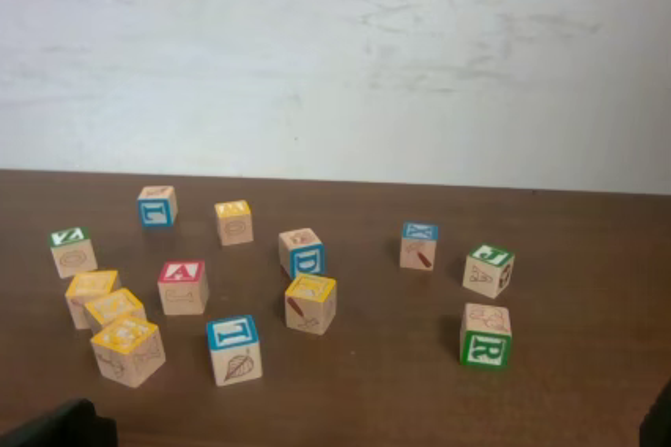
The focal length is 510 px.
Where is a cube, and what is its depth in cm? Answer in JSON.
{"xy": [235, 353], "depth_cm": 32.1}
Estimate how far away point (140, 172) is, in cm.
63.3
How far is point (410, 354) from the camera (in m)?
0.361
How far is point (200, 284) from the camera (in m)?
0.390
